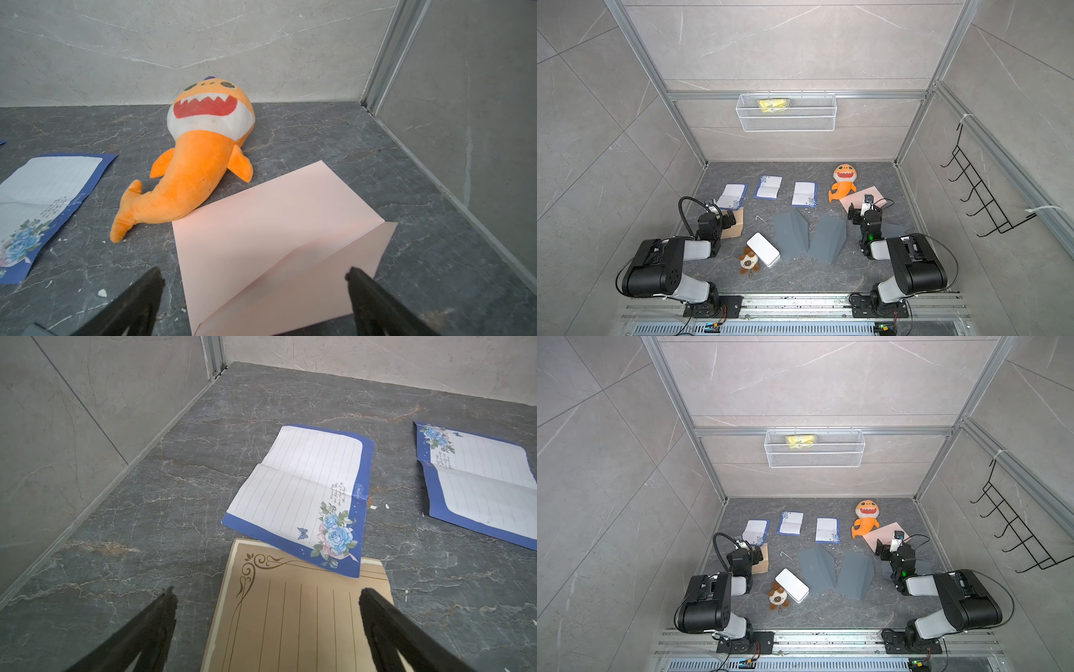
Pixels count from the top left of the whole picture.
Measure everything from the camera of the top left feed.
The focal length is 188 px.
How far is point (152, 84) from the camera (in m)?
0.41
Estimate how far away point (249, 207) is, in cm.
22.4
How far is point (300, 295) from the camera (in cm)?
16.3
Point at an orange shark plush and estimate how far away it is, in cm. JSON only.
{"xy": [189, 174], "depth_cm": 18.8}
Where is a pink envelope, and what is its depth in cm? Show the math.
Location: (262, 218)
Edge pixels: (182, 279), (389, 222)
Apparent size = √((389 − 182)² + (279 − 222)²) = 215 px
Actual size ≈ 22.6 cm
Distance = focal length × actual size ÷ apparent size = 188 × 22.6 ÷ 215 = 19.8 cm
